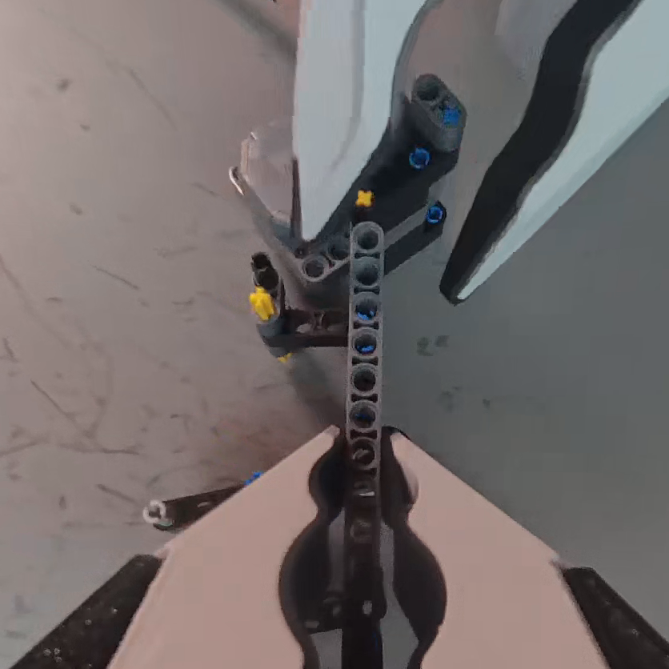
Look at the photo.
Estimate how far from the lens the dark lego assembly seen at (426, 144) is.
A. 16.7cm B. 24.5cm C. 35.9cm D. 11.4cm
A
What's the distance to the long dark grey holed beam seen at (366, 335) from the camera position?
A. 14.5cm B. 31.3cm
A
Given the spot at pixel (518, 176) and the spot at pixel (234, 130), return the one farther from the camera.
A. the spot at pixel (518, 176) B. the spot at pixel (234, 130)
B
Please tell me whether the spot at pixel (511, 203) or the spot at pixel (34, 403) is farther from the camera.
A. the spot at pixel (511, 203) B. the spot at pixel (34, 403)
B
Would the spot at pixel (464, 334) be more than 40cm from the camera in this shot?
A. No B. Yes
A
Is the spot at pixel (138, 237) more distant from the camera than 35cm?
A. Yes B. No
B
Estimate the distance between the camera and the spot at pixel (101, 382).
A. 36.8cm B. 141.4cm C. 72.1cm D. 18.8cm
D
